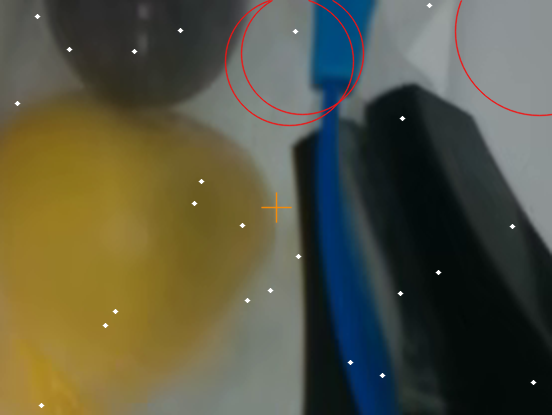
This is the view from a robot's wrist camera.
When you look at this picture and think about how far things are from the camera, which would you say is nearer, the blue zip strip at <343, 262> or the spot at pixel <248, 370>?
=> the blue zip strip at <343, 262>
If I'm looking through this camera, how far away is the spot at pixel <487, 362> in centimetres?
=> 11.2 cm
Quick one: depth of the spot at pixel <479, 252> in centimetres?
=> 11.7 cm
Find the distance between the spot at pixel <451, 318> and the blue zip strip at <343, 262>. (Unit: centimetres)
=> 1.3 cm
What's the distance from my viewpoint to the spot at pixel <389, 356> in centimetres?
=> 11.7 cm
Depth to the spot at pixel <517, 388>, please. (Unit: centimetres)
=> 11.0 cm
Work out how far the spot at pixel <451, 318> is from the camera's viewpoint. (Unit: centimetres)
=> 11.5 cm
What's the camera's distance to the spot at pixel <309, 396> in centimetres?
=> 12.1 cm
